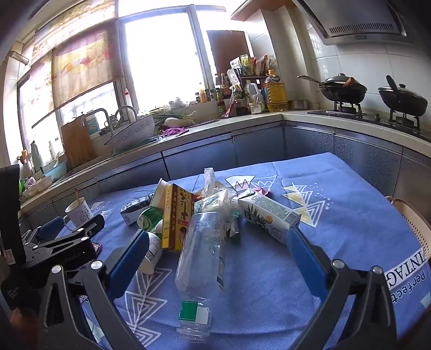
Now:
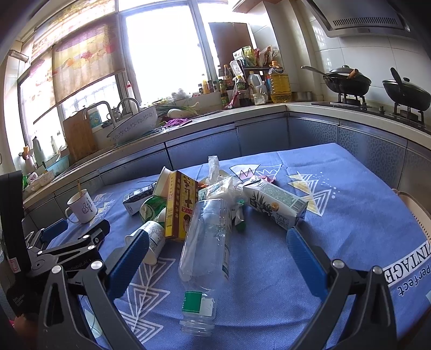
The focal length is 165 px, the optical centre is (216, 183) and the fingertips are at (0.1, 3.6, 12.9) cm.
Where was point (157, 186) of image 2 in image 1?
[154, 198]
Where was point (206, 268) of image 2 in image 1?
[201, 279]
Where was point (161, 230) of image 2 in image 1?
[158, 241]
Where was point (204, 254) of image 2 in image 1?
[200, 265]
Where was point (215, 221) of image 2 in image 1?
[210, 233]
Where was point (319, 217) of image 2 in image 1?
[312, 228]
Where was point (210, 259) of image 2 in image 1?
[205, 270]
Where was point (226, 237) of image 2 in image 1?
[221, 249]
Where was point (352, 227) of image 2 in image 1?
[345, 238]
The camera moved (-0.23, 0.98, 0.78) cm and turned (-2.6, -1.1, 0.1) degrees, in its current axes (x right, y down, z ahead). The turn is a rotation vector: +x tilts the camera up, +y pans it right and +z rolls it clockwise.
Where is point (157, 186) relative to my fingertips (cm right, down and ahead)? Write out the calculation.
Same point in image 1: (154, 198)
Lens distortion: small
Corrected for the turn = (154, 198) rotated by (2.6, 1.1, -0.1) degrees = (158, 191)
Shift in y = 191 − 186 = 5 px, too small to triangulate
Depth by eye ≈ 33.3 cm
Right of the camera ≈ -12.5 cm
Down from the camera ≈ 0.6 cm
From the fingertips = (right, down, depth) − fingertips = (-12.5, 0.6, 33.3) − (0.1, 3.6, 12.9) = (-12.6, -3.0, 20.4) cm
Between the fingers? no
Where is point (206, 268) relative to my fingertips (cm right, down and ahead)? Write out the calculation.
Same point in image 1: (201, 279)
Lens distortion: too large to triangulate
Depth by eye ≈ 17.5 cm
Right of the camera ≈ -1.2 cm
Down from the camera ≈ 10.0 cm
From the fingertips = (right, down, depth) − fingertips = (-1.2, 10.0, 17.5) − (0.1, 3.6, 12.9) = (-1.3, 6.4, 4.6) cm
Between the fingers? no
